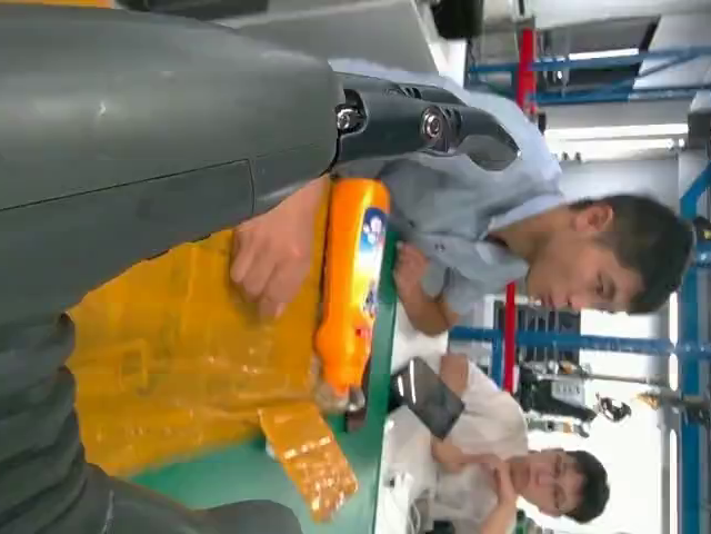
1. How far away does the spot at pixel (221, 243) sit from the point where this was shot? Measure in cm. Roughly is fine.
45 centimeters
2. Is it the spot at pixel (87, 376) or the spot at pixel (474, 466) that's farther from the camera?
The spot at pixel (474, 466)
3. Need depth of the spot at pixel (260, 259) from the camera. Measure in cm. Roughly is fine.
46 centimeters
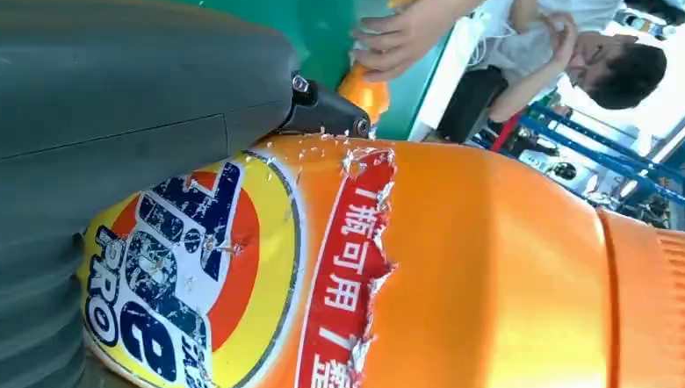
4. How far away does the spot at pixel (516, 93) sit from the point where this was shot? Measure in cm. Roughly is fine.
121 centimeters
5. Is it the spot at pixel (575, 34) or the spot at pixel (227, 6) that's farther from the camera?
The spot at pixel (575, 34)
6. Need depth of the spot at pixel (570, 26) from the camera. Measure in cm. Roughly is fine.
112 centimeters
